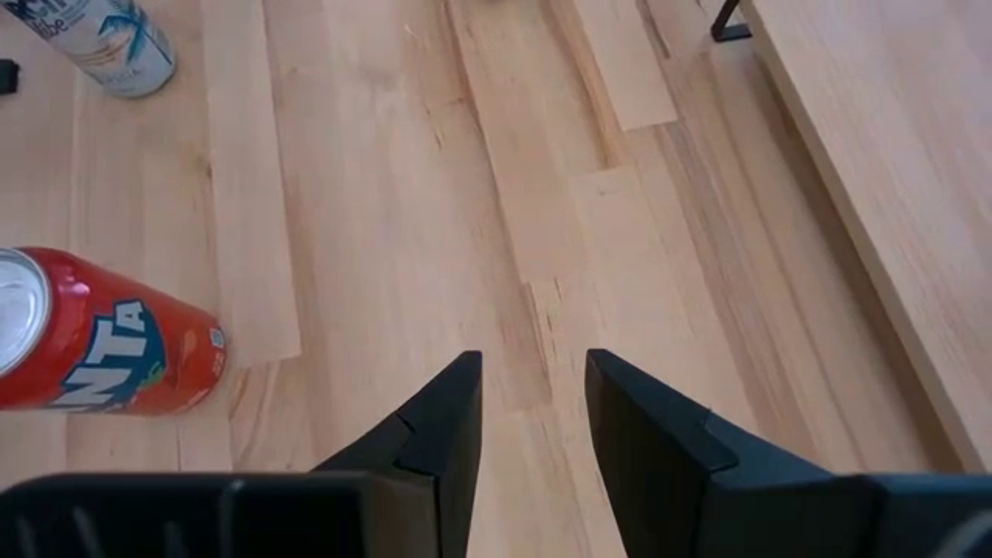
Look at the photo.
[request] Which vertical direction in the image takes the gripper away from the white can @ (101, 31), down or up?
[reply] down
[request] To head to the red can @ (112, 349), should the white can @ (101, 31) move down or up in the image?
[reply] down
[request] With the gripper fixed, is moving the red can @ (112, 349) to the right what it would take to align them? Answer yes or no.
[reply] yes
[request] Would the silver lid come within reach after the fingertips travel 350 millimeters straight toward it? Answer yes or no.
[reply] yes
